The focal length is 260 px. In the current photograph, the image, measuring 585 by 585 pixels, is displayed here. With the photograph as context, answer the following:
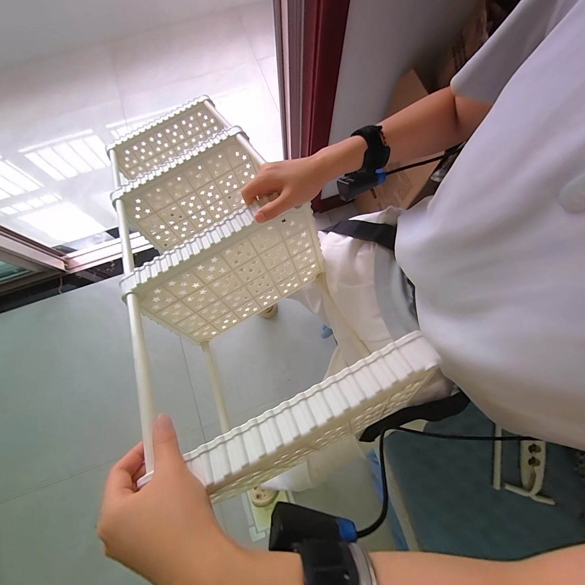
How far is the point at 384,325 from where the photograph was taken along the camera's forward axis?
1.158 feet

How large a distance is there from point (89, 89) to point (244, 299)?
5.453 feet

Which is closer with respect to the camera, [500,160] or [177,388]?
[500,160]

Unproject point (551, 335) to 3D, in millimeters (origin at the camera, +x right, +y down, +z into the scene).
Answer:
(156, 26, 156)

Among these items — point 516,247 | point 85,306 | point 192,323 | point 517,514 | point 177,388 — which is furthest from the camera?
point 85,306

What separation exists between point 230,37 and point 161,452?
6.707 ft

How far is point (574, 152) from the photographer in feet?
0.467

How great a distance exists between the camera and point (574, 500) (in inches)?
24.19

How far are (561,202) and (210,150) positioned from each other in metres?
0.491

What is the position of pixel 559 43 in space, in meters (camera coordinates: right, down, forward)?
(0.167, -0.155, 0.162)

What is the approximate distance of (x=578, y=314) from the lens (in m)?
0.143

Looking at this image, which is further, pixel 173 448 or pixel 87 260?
pixel 87 260

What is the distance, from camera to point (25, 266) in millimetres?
1033

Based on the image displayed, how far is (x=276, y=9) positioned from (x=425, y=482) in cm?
117.8

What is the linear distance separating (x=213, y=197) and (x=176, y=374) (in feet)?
2.448

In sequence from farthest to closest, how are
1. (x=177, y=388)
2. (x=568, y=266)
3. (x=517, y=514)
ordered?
(x=177, y=388), (x=517, y=514), (x=568, y=266)

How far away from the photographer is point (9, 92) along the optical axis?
125.3 cm

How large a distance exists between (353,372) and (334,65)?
0.776 meters

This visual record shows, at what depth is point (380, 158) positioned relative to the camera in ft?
1.128

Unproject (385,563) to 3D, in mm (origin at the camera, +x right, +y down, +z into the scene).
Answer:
(66, 192, 184)

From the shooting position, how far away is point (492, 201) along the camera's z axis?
0.182m

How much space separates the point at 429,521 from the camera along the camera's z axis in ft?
2.019

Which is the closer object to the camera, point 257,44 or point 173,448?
point 173,448
